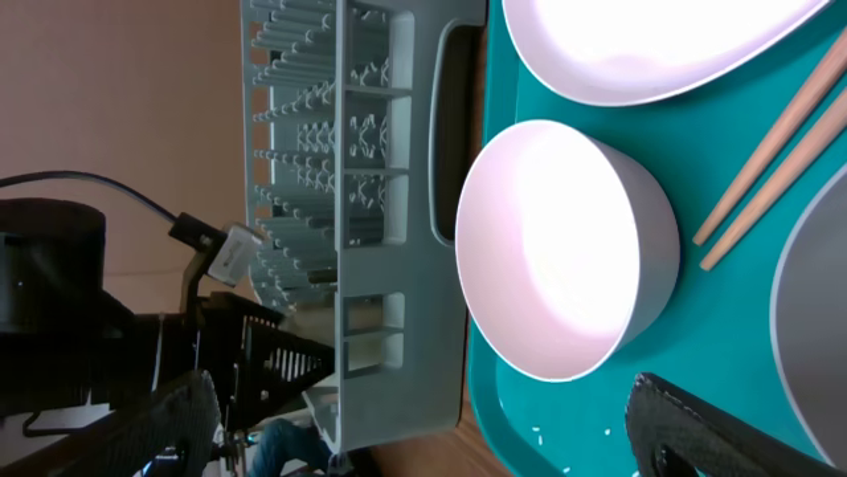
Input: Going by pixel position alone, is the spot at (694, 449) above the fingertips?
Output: No.
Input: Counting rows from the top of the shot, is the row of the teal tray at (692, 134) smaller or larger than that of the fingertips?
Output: Smaller.
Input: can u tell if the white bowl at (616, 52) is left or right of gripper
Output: Right.
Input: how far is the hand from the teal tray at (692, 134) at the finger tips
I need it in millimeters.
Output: 160 millimeters.
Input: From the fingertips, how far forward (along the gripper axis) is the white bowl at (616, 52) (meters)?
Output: 0.15 meters.
